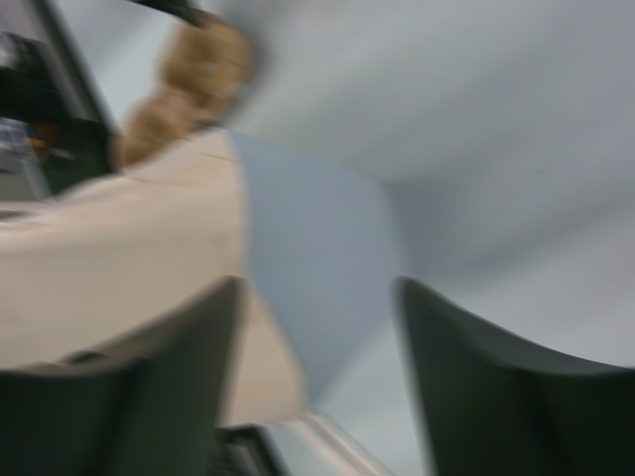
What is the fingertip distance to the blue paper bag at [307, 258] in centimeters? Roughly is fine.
3 cm.

